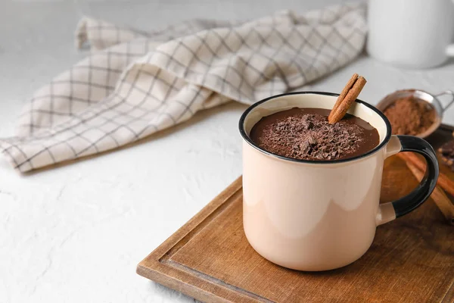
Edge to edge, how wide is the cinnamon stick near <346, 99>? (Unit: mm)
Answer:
9 millimetres
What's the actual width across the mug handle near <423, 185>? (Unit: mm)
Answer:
35 millimetres
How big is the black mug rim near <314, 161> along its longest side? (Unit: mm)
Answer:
87 millimetres
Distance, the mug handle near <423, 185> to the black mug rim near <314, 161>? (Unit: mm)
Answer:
92 millimetres
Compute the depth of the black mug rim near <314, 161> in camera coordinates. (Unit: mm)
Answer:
499 millimetres
